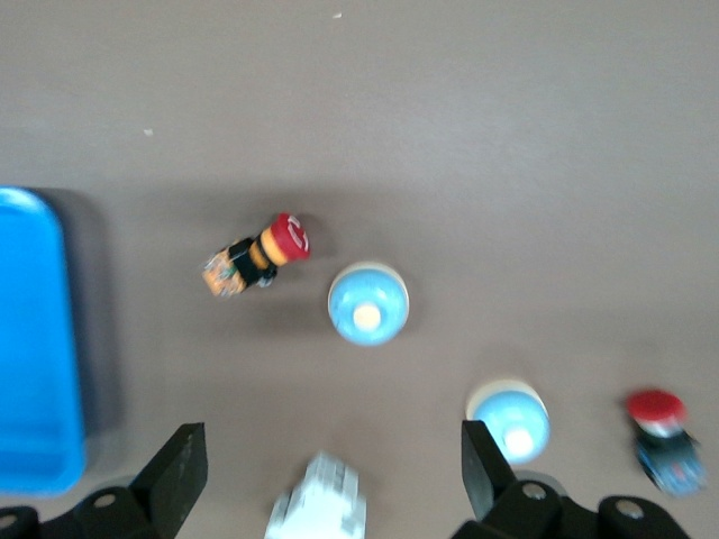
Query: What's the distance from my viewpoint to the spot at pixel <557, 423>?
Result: The camera is 36.7 cm from the spot at pixel <557, 423>.
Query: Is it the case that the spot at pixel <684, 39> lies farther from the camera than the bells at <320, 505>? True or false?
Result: false
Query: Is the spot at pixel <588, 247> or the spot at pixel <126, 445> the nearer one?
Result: The spot at pixel <588, 247>, by the look of it.
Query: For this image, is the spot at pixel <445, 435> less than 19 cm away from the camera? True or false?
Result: false
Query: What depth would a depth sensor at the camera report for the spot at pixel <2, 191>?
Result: About 31.4 cm from the camera.
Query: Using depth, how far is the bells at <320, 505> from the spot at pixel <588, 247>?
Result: I get 29.9 cm.
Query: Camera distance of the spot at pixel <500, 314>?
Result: Depth: 34.9 cm.
